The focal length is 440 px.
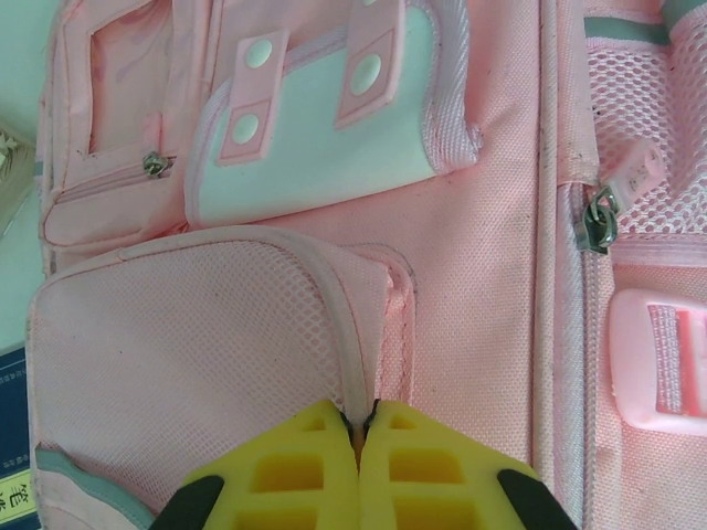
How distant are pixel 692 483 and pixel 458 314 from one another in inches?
3.42

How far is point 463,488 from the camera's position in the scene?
0.059 m

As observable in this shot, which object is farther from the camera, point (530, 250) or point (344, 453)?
point (530, 250)

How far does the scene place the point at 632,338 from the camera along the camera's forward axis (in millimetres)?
127

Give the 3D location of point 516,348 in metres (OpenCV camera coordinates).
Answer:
(0.042, 0.022, 0.111)

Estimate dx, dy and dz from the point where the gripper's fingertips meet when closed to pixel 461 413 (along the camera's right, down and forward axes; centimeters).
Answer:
(2.6, 0.4, 1.9)

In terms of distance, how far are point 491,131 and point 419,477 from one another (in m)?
0.092

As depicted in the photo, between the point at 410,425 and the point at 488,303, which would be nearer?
the point at 410,425

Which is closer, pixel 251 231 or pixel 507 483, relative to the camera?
pixel 507 483

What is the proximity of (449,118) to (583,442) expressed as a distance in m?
0.092

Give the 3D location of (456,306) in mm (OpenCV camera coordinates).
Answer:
(27, 11, 116)

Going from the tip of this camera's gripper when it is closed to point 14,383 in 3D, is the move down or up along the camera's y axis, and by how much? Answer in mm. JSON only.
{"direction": "down", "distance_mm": 55}

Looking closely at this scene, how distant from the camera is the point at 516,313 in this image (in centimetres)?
11.3

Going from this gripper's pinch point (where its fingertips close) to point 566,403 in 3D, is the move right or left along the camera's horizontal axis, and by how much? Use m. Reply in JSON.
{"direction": "right", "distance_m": 0.054}

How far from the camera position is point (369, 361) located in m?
0.088

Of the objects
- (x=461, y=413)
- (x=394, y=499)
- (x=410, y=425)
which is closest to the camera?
(x=394, y=499)

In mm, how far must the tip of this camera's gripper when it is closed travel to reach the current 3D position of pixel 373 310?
25

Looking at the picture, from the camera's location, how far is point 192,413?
11.0 centimetres

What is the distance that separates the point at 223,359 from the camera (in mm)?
105

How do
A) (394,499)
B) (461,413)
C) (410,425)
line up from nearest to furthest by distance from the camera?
(394,499) < (410,425) < (461,413)

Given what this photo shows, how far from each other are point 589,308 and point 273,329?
0.085 m

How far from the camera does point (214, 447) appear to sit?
108 mm

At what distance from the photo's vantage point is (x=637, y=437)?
0.127 m

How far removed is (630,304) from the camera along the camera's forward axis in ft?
0.423

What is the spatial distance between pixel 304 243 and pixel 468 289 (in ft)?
0.155

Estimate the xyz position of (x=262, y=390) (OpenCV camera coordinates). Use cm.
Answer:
(-2.1, 2.9, 9.9)

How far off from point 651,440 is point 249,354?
4.67 inches
